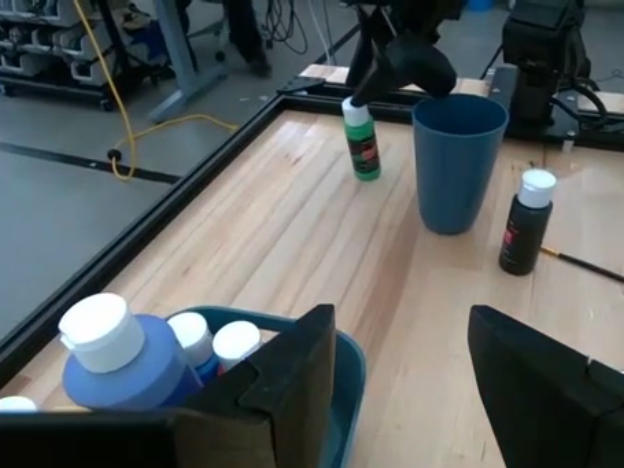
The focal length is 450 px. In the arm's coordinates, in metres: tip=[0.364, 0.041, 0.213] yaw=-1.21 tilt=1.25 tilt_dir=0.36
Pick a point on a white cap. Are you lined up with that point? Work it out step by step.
White cap: pixel (103, 335)
Spot straight below the gripper: below the picture
Offset right in the picture ≈ -0.116 m
Offset up in the picture ≈ 0.043 m
Picture right, in the arm's axes = (cos(yaw), sin(yaw)) = (cos(-1.21), sin(-1.21)) = (0.353, -0.936)
Picture up, in the arm's axes = (-sin(yaw), cos(yaw)) = (0.936, 0.353)
Move = offset right · picture right + offset up · picture up = -0.116 · (0.353, -0.936) + 0.043 · (0.936, 0.353) = (-0.001, 0.124) m
Target = tip + move = (0.364, 0.041) + (-0.001, 0.124) = (0.363, 0.165) m
Length of the move = √((-0.001)² + 0.124²) = 0.124 m
Lined up (within 0.02 m)? 0.124 ≥ 0.02, so no
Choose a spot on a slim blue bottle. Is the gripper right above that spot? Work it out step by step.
Slim blue bottle: pixel (130, 372)
Spot straight below the gripper: below the picture
Offset right in the picture ≈ -0.113 m
Offset up in the picture ≈ 0.043 m
Picture right, in the arm's axes = (cos(yaw), sin(yaw)) = (cos(-1.21), sin(-1.21)) = (0.353, -0.936)
Picture up, in the arm's axes = (-sin(yaw), cos(yaw)) = (0.936, 0.353)
Move = offset right · picture right + offset up · picture up = -0.113 · (0.353, -0.936) + 0.043 · (0.936, 0.353) = (0.000, 0.121) m
Target = tip + move = (0.364, 0.041) + (0.000, 0.121) = (0.364, 0.162) m
Length of the move = √(0.000² + 0.121²) = 0.121 m
Lined up (within 0.02 m)? 0.121 ≥ 0.02, so no
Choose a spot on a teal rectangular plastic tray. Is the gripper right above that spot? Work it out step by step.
Teal rectangular plastic tray: pixel (350, 363)
Spot straight below the gripper: below the picture
Offset right in the picture ≈ -0.022 m
Offset up in the picture ≈ 0.098 m
Picture right, in the arm's axes = (cos(yaw), sin(yaw)) = (cos(-1.21), sin(-1.21)) = (0.353, -0.936)
Picture up, in the arm's axes = (-sin(yaw), cos(yaw)) = (0.936, 0.353)
Move = offset right · picture right + offset up · picture up = -0.022 · (0.353, -0.936) + 0.098 · (0.936, 0.353) = (0.084, 0.055) m
Target = tip + move = (0.364, 0.041) + (0.084, 0.055) = (0.448, 0.096) m
Length of the move = √(0.084² + 0.055²) = 0.100 m
Lined up (within 0.02 m)? 0.100 ≥ 0.02, so no
